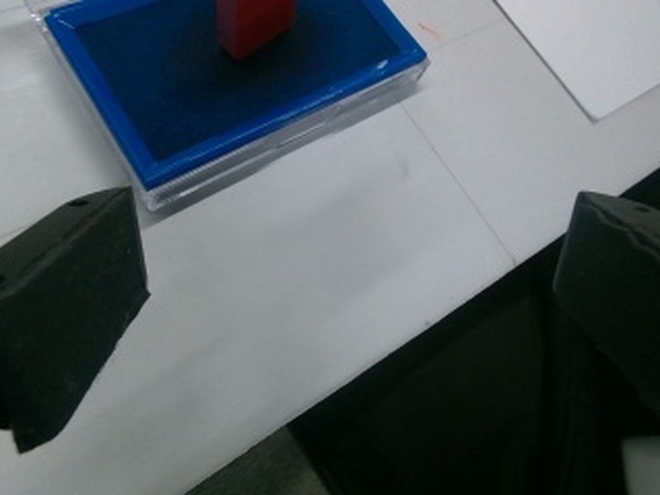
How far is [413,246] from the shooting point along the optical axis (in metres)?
0.184

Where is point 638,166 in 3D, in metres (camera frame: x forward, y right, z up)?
(0.224, 0.153, 0.040)

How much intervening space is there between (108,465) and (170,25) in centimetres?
16.2

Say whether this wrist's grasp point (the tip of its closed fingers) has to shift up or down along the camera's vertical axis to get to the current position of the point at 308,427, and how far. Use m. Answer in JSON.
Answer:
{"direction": "down", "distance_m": 0.070}

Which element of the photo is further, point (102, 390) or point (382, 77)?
point (382, 77)

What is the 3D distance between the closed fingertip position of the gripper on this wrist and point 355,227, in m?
0.074

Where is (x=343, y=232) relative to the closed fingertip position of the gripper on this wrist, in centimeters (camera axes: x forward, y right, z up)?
(7.2, 0.3, 0.2)

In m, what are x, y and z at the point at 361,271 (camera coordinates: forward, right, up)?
(0.176, 0.012, -0.009)

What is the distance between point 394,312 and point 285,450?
0.064 meters

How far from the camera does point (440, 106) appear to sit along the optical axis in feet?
0.691

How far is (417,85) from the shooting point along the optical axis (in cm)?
21.2

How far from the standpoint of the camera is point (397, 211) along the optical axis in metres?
0.188

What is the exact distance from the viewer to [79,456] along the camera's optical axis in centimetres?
13.6

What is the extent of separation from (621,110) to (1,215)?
285mm

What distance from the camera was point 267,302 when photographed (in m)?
0.164

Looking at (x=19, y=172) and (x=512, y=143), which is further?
(x=512, y=143)

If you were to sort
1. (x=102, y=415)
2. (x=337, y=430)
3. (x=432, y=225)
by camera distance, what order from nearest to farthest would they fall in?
1. (x=102, y=415)
2. (x=337, y=430)
3. (x=432, y=225)

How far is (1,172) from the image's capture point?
159mm

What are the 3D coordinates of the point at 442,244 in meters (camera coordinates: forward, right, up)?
(0.187, 0.047, 0.001)

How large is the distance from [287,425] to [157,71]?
14.1cm

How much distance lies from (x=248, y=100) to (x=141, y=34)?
0.051 metres

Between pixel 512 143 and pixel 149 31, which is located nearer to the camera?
pixel 149 31

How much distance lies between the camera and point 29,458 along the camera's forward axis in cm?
13.3

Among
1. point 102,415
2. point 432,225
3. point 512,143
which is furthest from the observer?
point 512,143

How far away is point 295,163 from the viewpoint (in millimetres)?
185

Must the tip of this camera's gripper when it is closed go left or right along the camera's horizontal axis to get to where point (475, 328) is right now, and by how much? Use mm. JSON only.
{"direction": "right", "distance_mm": 58}

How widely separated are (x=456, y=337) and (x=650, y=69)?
0.636 feet
